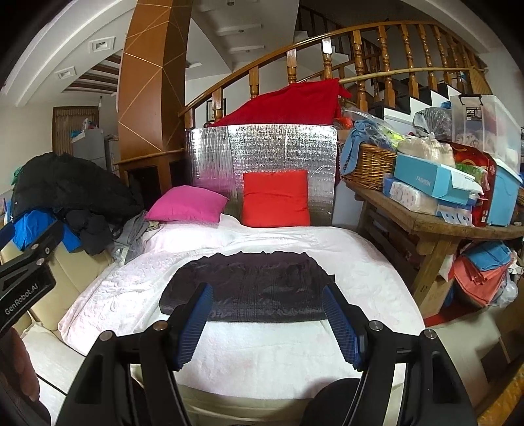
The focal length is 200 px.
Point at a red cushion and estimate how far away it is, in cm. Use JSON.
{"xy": [275, 197], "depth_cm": 120.1}
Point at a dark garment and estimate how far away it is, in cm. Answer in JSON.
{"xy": [279, 286], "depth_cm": 55.6}
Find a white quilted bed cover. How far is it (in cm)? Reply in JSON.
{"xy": [244, 360], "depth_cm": 40.4}
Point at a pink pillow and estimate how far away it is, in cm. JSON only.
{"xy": [186, 203], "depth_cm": 93.3}
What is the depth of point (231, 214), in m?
1.369
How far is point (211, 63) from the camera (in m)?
2.989
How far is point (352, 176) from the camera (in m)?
0.903
